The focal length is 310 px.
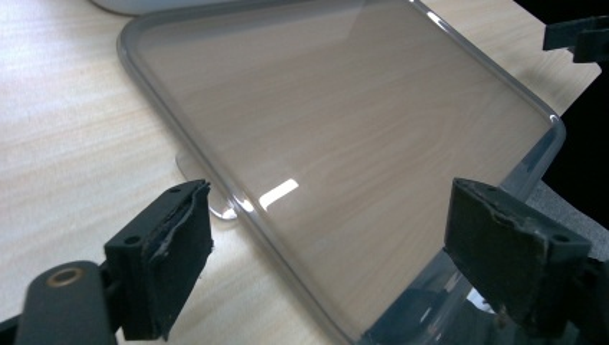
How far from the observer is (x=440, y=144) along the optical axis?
23.0cm

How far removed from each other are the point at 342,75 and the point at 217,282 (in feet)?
0.568

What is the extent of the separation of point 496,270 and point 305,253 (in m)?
0.089

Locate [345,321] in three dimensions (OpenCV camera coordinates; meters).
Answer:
(0.018, 0.066, 0.139)

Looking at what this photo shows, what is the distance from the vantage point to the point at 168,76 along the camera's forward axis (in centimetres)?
18.1

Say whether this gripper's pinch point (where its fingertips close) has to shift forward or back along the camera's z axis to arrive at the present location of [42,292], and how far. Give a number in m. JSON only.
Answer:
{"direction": "back", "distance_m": 0.057}

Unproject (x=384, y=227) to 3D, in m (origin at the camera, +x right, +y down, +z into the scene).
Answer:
(0.044, 0.030, 0.173)

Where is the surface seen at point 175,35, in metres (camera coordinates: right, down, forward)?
(-0.084, -0.089, 0.201)

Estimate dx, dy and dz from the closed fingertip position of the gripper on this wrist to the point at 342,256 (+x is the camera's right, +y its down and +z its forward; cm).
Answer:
(0.9, 3.4, 4.2)

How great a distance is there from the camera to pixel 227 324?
0.123 m

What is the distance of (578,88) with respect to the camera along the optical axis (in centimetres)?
37.9

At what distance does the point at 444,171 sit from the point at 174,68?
18.8 cm

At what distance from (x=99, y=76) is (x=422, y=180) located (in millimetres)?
199

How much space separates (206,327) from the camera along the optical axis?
4.74 inches

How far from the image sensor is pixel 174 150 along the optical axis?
6.17 inches

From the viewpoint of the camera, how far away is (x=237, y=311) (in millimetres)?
127

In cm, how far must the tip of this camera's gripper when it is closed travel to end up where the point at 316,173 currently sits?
6.5

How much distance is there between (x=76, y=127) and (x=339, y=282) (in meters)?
0.145

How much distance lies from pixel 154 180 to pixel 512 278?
0.462ft

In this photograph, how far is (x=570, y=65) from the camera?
416mm

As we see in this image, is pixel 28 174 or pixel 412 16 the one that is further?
pixel 412 16

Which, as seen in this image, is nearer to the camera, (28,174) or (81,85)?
(28,174)

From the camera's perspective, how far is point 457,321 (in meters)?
0.157

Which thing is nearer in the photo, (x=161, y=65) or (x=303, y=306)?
(x=303, y=306)

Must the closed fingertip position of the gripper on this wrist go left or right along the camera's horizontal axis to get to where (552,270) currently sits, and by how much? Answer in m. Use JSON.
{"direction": "right", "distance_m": 0.040}

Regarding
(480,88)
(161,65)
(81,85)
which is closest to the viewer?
(81,85)

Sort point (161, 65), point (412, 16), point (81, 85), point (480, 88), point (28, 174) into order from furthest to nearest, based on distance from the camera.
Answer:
point (412, 16)
point (480, 88)
point (161, 65)
point (81, 85)
point (28, 174)
